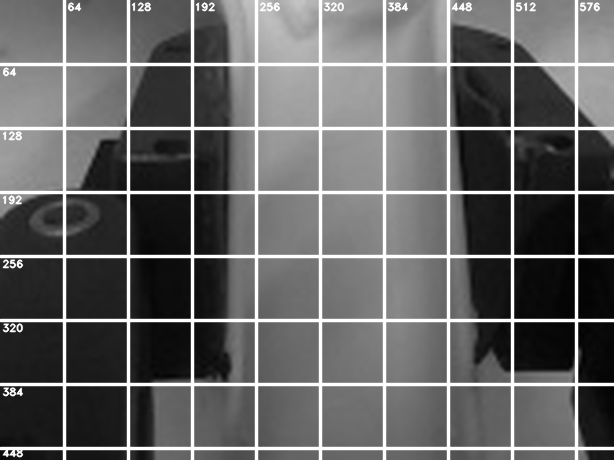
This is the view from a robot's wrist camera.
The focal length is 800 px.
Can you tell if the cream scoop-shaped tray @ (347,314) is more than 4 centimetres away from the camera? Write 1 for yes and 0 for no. 1
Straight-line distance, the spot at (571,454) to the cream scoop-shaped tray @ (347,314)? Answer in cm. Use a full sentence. The distance separating the spot at (571,454) and the cream scoop-shaped tray @ (347,314) is roughly 3.9 centimetres.
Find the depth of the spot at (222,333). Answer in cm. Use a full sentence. Relative to the camera, the spot at (222,333) sits at a depth of 8.0 centimetres.
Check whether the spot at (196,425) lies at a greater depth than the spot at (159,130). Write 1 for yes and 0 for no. 1
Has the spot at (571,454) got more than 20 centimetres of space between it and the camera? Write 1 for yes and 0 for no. 0
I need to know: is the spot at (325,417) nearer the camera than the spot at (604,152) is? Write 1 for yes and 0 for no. 0
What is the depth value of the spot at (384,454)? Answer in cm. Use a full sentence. From the viewpoint of this photo, the spot at (384,454) is 9.7 centimetres away.
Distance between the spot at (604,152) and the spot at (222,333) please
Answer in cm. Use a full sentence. Measured point to point, the spot at (604,152) and the spot at (222,333) are 4.0 centimetres apart.
